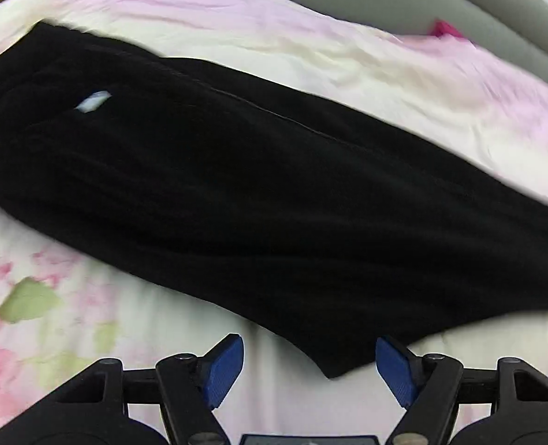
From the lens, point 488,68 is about 604 mm away.
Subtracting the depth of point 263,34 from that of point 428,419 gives -459 mm.
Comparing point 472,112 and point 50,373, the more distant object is point 472,112.
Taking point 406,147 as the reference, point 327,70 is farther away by 77 mm.
